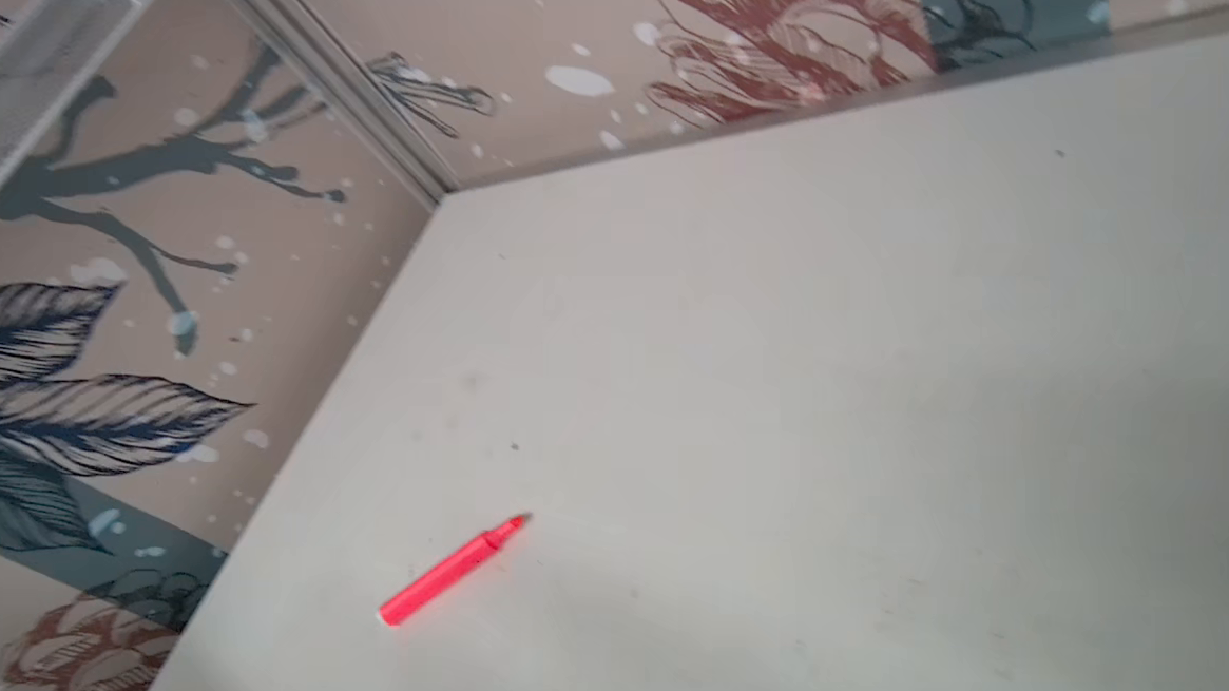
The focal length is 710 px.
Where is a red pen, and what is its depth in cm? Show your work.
Position in the image: (455, 568)
Edges: (384, 620), (526, 514)
Size in the image = √((526 - 384)² + (620 - 514)²) = 177 px
True size ≈ 11.8 cm
Distance from the camera = focal length × true size / size in the image = 710 × 11.8 / 177 = 47.3 cm
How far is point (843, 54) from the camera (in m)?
0.473
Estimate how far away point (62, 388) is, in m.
0.650
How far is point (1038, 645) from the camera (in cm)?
25.0
